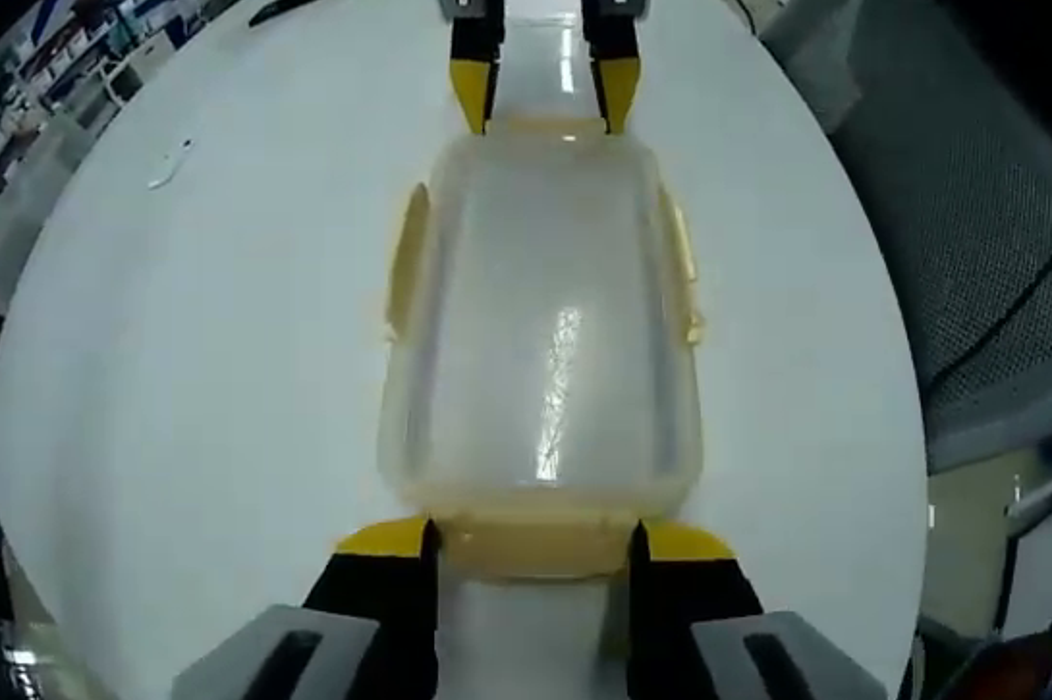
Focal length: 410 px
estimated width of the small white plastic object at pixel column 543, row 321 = 12 centimetres
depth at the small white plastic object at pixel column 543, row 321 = 15 centimetres
